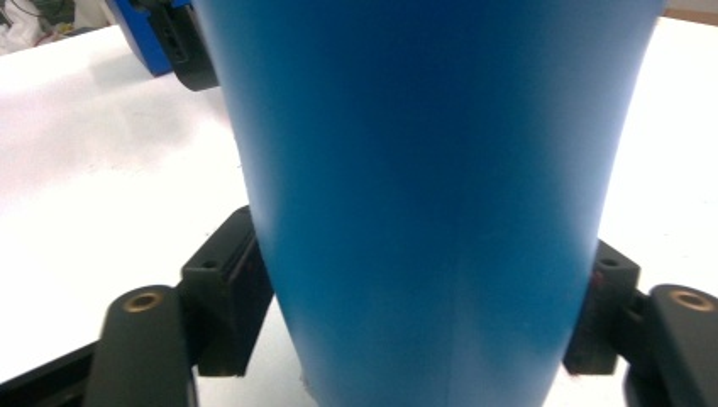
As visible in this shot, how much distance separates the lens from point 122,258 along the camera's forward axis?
213mm

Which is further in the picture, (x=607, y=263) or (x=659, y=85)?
(x=659, y=85)

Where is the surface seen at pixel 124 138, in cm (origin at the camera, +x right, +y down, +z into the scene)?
(-20.3, -5.6, 31.7)

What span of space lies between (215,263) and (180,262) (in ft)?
0.505

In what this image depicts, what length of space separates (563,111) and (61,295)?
25.0 cm

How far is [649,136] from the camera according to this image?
23.8 cm

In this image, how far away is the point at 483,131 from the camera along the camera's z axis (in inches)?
1.67

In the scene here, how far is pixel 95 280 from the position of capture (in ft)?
0.666

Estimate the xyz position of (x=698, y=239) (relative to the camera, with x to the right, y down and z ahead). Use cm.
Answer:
(16.7, 1.8, 18.0)

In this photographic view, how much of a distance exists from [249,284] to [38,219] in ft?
0.862

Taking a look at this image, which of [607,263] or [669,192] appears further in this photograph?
[669,192]

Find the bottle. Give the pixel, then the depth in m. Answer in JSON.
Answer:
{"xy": [424, 170], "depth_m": 0.045}

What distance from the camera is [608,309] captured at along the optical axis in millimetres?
71

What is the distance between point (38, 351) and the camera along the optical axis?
17.6 cm

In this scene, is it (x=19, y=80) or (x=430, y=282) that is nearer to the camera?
(x=430, y=282)

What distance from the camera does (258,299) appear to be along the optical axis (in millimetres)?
80

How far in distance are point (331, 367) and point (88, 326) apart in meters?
0.175

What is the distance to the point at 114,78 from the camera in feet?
1.385
